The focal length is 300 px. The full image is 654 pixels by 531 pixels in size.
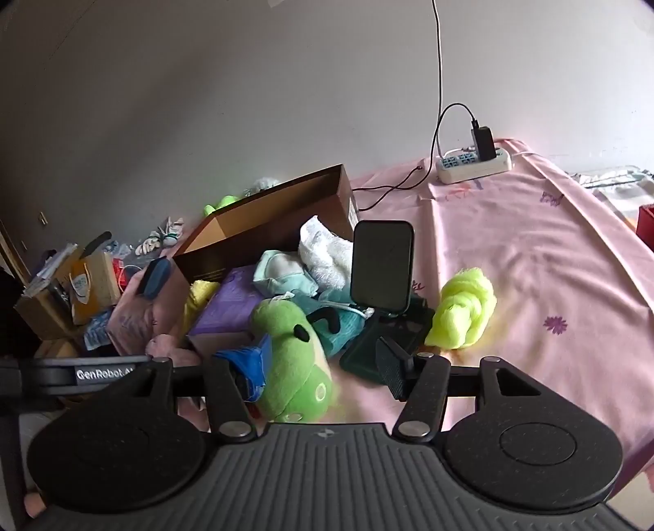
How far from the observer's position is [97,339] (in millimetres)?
750

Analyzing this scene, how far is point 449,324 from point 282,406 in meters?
0.159

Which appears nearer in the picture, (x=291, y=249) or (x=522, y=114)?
(x=291, y=249)

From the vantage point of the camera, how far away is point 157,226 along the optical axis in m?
1.072

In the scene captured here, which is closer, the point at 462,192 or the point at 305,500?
the point at 305,500

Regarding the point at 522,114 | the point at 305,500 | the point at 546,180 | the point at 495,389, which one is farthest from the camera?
the point at 522,114

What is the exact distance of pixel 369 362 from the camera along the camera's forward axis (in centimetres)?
29.3

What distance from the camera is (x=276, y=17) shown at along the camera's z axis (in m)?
0.622

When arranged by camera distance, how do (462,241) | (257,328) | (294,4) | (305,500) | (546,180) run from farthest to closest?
(294,4) → (546,180) → (462,241) → (257,328) → (305,500)

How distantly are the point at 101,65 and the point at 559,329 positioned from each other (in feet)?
4.707

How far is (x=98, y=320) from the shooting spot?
31.03 inches

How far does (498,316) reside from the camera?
28.0 cm

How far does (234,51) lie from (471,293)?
87.2 cm

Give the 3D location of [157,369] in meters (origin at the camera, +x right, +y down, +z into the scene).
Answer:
(-0.050, 0.030, 0.076)

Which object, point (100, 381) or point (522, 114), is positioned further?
point (522, 114)

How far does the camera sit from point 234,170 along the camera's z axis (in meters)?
0.904

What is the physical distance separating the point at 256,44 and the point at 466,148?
0.657 meters

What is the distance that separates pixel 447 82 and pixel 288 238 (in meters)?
0.622

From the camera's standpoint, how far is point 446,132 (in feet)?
2.418

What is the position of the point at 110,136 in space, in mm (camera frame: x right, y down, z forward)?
(-834, -501, 881)

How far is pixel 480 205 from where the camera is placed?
48.1 centimetres

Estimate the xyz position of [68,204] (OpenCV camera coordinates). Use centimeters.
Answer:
(-129.1, -30.9, 109.2)

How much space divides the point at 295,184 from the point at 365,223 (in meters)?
0.364
